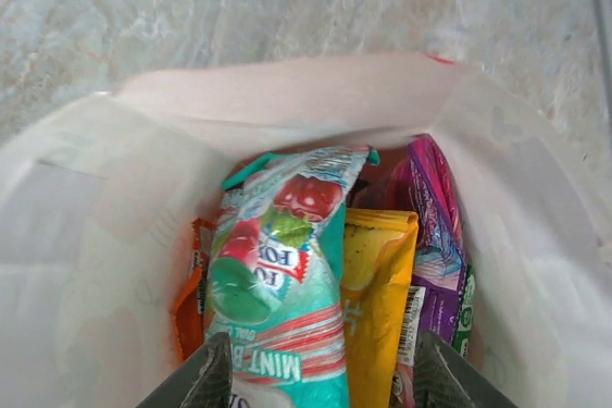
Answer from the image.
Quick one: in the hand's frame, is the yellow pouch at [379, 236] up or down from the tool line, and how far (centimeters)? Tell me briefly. Go 3.3 cm down.
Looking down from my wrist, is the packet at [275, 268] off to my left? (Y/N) Y
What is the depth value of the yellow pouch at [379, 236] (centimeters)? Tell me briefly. Looks like 20.5 cm.
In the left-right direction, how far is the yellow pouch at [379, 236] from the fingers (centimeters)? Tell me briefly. Probably 2.8 cm to the right.
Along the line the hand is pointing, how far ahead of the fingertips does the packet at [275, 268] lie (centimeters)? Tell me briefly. 7.9 cm in the pointing direction.
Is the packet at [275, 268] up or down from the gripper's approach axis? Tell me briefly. Move the gripper down.
